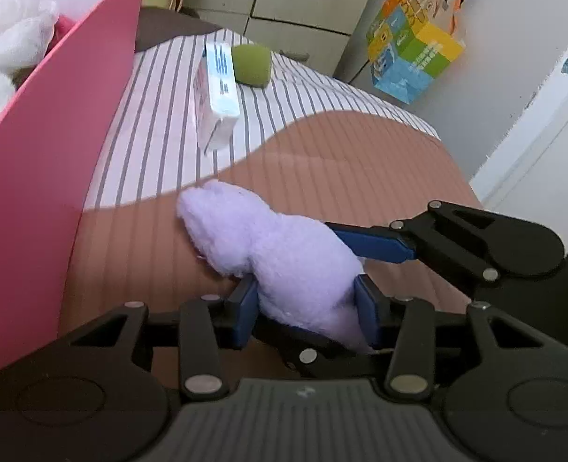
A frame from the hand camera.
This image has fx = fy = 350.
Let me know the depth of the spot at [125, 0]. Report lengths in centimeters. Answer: ~16.8 cm
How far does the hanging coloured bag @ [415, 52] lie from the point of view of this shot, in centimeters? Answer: ~60.4 cm
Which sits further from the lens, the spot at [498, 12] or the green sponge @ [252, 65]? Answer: The spot at [498, 12]
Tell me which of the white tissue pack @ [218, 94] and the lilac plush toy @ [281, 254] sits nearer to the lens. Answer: The lilac plush toy
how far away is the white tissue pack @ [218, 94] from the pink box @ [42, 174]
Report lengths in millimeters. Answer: ~142 mm
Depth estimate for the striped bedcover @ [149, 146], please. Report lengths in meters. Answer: ~0.229 m
